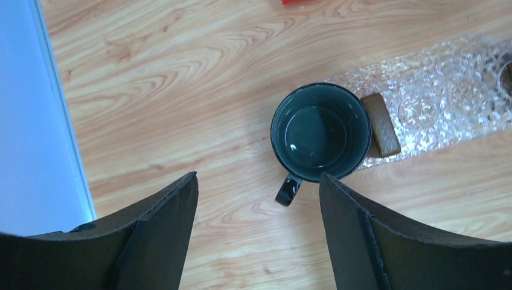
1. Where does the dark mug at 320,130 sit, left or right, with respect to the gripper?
From what I can see, right.
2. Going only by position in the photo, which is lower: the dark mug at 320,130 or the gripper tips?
The gripper tips are lower in the photo.
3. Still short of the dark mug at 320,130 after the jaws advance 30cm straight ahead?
No.
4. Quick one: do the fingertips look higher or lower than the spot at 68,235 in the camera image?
The fingertips are higher in the camera image.
